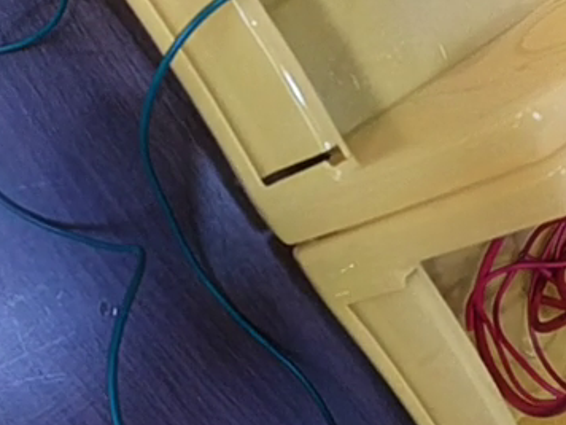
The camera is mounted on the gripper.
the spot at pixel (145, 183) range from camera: 14.5cm
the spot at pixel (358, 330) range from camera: 12.4cm
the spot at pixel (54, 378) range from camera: 14.5cm
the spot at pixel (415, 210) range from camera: 9.6cm
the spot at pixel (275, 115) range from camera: 10.8cm
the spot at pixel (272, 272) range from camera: 15.3cm
